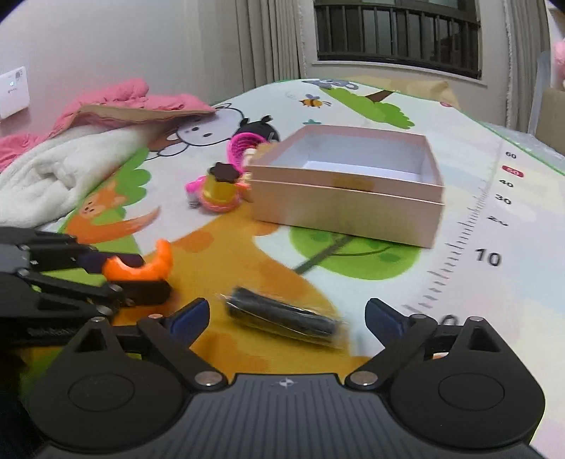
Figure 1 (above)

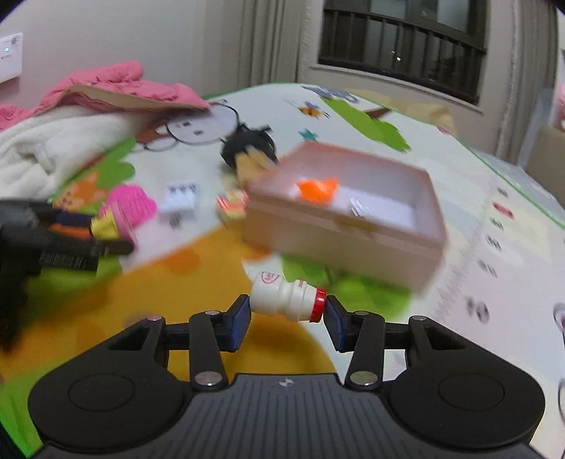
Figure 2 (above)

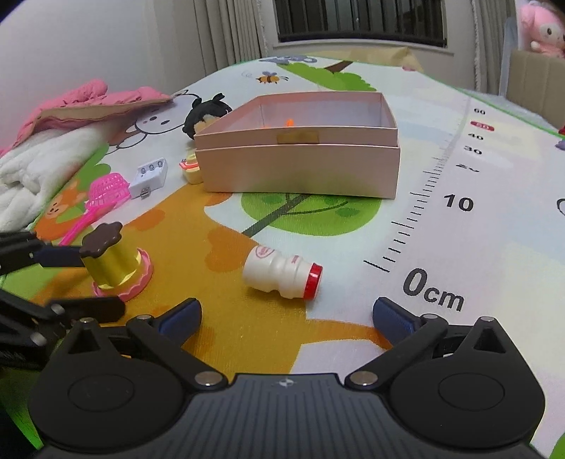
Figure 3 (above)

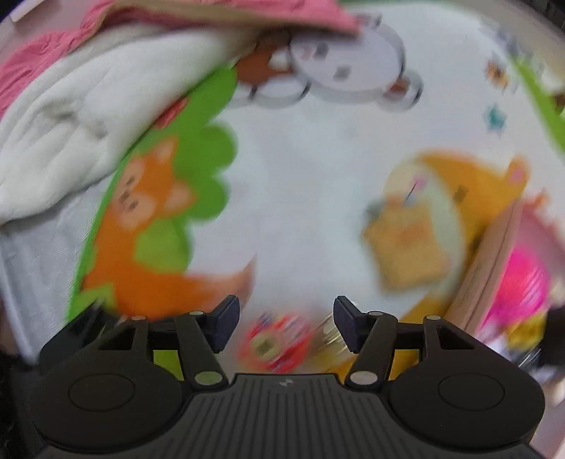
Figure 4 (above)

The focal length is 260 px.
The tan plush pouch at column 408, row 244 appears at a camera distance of 20.6 centimetres.
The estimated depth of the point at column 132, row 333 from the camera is 7.7 centimetres.
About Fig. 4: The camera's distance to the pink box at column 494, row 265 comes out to 15.3 centimetres.
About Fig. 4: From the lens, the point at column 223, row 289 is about 21.9 centimetres away.
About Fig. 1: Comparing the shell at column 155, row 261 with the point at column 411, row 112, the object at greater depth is the point at column 411, row 112.
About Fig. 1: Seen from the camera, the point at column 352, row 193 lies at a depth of 23.5 centimetres.
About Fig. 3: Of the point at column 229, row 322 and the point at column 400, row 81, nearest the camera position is the point at column 229, row 322.
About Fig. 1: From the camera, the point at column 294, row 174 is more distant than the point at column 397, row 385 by 20.0 centimetres.
